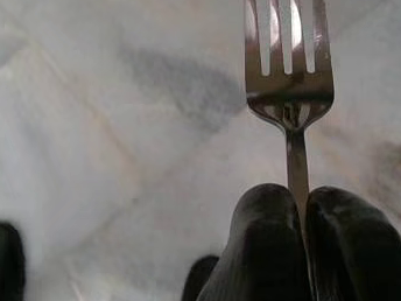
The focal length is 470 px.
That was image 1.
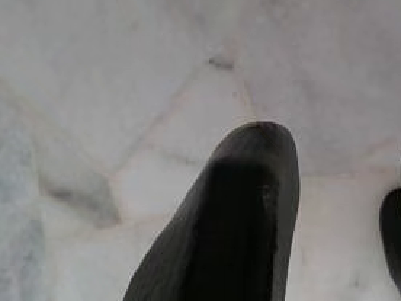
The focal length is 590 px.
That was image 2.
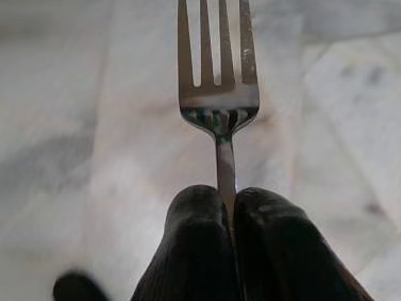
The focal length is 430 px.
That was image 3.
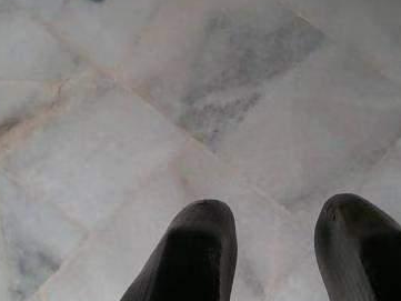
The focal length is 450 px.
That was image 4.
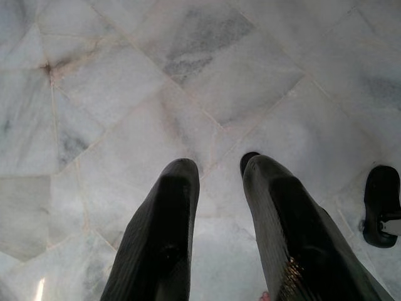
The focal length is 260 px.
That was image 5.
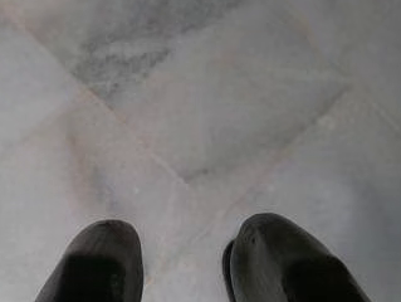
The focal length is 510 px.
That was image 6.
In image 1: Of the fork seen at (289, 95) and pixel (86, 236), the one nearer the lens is the fork seen at (289, 95).
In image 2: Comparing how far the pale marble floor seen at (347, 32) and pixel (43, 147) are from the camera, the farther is pixel (43, 147).
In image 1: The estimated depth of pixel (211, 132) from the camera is sixty-six centimetres.
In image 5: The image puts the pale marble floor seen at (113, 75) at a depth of seventy-one centimetres.
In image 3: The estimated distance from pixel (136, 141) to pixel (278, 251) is fifty-nine centimetres.
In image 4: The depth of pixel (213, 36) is seventy-three centimetres.
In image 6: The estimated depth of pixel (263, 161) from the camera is sixty-eight centimetres.
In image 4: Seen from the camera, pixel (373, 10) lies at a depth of sixty-eight centimetres.
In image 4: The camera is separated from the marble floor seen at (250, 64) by seventy-one centimetres.
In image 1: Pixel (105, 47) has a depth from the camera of sixty-eight centimetres.
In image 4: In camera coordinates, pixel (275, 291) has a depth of sixty-five centimetres.
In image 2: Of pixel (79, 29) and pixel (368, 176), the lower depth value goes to pixel (368, 176).
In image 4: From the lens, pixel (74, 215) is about seventy-six centimetres away.
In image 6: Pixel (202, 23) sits seventy-one centimetres from the camera.
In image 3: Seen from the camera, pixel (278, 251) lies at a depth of seven centimetres.
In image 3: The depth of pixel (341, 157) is seventy-four centimetres.
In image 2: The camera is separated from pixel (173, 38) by seventy-five centimetres.
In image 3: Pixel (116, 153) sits sixty-four centimetres from the camera.
